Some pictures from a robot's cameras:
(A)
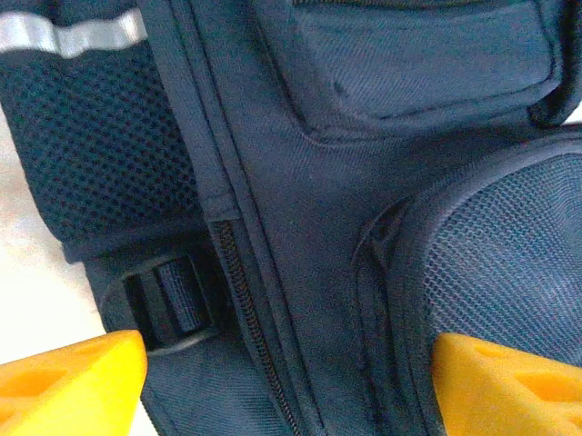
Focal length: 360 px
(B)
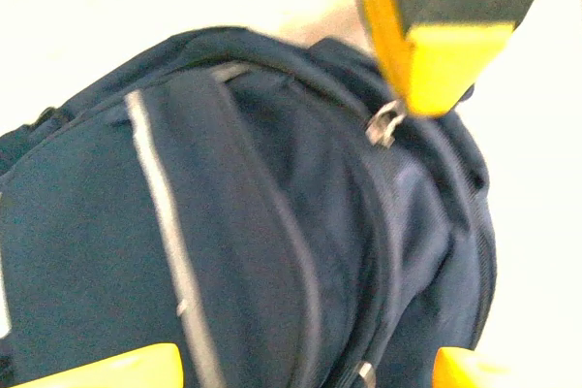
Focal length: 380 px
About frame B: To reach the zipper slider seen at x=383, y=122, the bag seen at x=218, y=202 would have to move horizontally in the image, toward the right.
